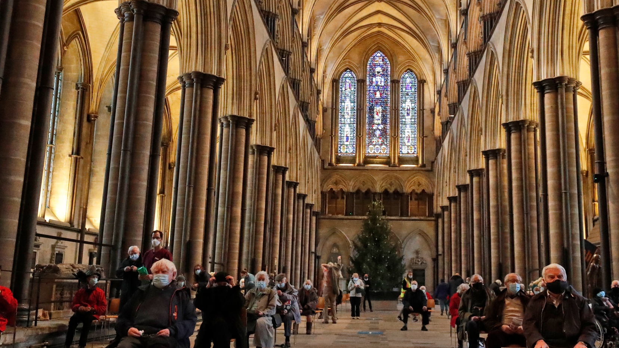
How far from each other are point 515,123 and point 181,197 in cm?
975

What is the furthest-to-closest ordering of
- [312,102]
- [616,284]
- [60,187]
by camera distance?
[312,102] → [60,187] → [616,284]

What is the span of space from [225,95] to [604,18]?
11.3 meters

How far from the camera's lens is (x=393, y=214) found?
132 ft

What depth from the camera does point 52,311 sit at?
10.3 m

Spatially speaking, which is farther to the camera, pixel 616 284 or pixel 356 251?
pixel 356 251

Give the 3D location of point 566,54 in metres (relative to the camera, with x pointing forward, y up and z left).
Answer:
(15.04, 2.82, -6.05)

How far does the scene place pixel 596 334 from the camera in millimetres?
4306

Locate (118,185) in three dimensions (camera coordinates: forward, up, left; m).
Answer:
(11.73, -0.18, 3.26)

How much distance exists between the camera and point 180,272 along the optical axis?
1479 cm

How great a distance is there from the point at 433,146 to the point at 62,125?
2266 cm

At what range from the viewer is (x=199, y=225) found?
50.9 feet

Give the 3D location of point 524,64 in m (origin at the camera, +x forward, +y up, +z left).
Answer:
(18.71, 3.19, -6.25)

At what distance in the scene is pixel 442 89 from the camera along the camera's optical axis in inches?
1439

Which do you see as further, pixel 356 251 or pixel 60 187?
pixel 356 251

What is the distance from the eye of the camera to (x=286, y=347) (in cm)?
947

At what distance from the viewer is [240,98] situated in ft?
64.8

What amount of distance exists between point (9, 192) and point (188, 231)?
740cm

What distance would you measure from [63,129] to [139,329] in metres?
22.1

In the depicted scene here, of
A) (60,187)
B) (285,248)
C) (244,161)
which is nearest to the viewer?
(244,161)

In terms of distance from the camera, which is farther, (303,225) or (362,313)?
(303,225)

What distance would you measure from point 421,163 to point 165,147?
15779 mm

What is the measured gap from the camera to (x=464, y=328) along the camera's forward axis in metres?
9.31
